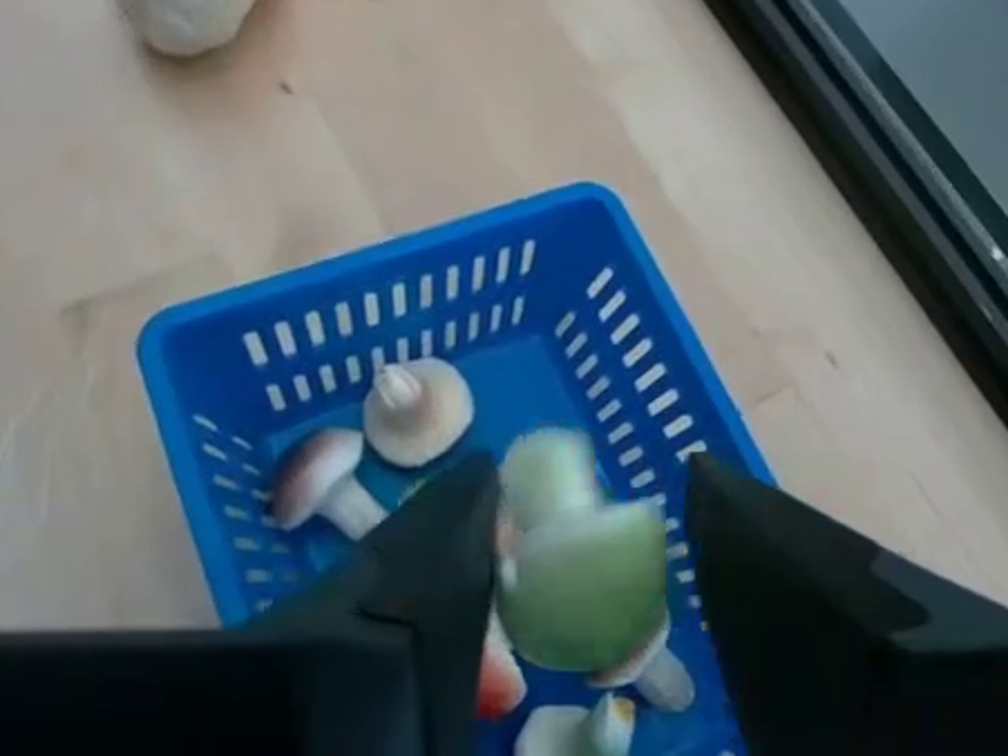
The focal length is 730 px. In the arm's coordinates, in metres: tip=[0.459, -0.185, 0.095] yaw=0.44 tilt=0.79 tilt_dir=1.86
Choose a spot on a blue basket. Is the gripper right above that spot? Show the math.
Blue basket: at (519, 294)
Going straight down, the gripper lands at: (514, 567)
Error right in the picture ≈ -0.003 m
Error up in the picture ≈ 0.069 m
Picture right, in the arm's axes = (cos(yaw), sin(yaw)) = (cos(0.44), sin(0.44)) = (0.905, 0.426)
Picture up, in the arm's axes = (-sin(yaw), cos(yaw)) = (-0.426, 0.905)
Move = error right · picture right + error up · picture up = -0.003 · (0.905, 0.426) + 0.069 · (-0.426, 0.905) = (-0.032, 0.061) m
Target = tip + move = (0.459, -0.185) + (-0.032, 0.061) = (0.427, -0.124) m
Length of the move = √((-0.032)² + 0.061²) = 0.069 m
Lined up (within 0.02 m)? 0.069 ≥ 0.02, so no
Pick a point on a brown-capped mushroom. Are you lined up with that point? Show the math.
Brown-capped mushroom: at (316, 486)
Going straight down, the gripper lands at: (514, 567)
Error right in the picture ≈ -0.051 m
Error up in the picture ≈ 0.014 m
Picture right, in the arm's axes = (cos(yaw), sin(yaw)) = (cos(0.44), sin(0.44)) = (0.905, 0.426)
Picture up, in the arm's axes = (-sin(yaw), cos(yaw)) = (-0.426, 0.905)
Move = error right · picture right + error up · picture up = -0.051 · (0.905, 0.426) + 0.014 · (-0.426, 0.905) = (-0.052, -0.009) m
Target = tip + move = (0.459, -0.185) + (-0.052, -0.009) = (0.407, -0.194) m
Length of the move = √((-0.052)² + (-0.009)²) = 0.053 m
Lined up (within 0.02 m)? 0.053 ≥ 0.02, so no
